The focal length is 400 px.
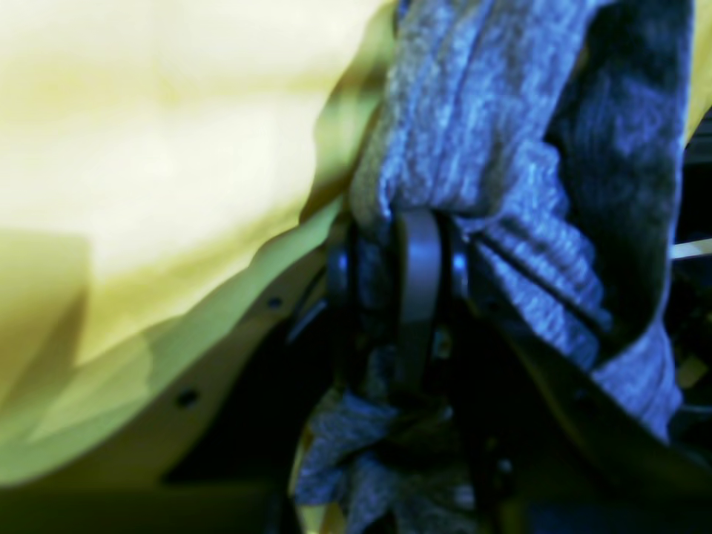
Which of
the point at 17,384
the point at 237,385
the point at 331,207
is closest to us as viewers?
the point at 237,385

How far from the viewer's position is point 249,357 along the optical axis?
0.237 ft

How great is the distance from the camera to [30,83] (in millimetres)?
79

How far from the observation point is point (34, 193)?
0.267ft

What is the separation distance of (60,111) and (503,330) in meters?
0.09

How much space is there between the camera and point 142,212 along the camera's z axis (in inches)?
3.63

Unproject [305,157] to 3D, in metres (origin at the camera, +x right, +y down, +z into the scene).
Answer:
(-0.013, -0.030, 0.113)

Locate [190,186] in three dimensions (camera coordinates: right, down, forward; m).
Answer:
(-0.037, -0.018, 0.096)

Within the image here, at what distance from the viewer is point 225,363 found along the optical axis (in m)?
0.07

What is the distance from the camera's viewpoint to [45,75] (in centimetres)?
8.0

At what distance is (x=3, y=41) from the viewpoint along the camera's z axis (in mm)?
76

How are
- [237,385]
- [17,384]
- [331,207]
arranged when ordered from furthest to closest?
1. [331,207]
2. [17,384]
3. [237,385]

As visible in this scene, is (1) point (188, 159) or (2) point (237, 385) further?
(1) point (188, 159)

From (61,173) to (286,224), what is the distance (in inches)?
1.94

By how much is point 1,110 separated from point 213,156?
0.04 metres

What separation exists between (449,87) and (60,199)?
88 millimetres

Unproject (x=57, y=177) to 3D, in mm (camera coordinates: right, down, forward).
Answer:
(-57, -17, 83)

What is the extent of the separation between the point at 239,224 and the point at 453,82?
6.4 cm

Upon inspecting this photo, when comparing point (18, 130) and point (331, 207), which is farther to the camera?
point (331, 207)

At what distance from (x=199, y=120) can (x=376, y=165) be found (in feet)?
0.14

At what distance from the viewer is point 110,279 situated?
0.304 feet

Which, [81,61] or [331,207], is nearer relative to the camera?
[81,61]

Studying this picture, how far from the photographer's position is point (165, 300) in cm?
10.1
